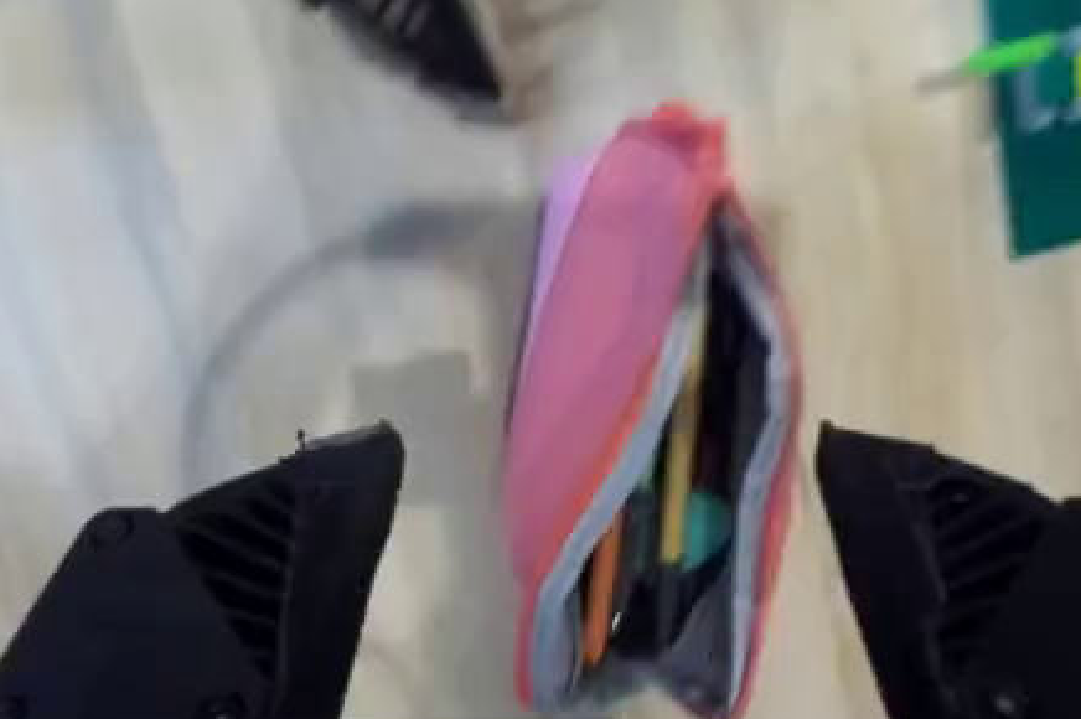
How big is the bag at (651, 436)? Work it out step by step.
Real span: about 24.0 cm
Endpoints: (626, 696), (683, 108)
Span in the image = sqrt((683 - 626)^2 + (696 - 108)^2) = 591 px
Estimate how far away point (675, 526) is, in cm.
37.0
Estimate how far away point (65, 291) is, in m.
0.36
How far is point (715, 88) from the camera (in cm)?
37.3
